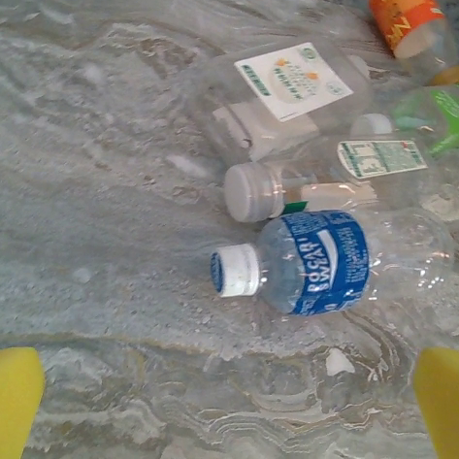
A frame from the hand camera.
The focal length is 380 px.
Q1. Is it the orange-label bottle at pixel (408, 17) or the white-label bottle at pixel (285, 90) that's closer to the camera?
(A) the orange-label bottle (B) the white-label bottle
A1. B

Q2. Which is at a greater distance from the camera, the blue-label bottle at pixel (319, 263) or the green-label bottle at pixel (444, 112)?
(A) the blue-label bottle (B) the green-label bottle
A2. B

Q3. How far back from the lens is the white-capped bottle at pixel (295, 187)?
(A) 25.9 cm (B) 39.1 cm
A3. A

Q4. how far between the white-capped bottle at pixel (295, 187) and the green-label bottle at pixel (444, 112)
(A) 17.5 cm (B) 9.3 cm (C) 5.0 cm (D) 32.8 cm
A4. A

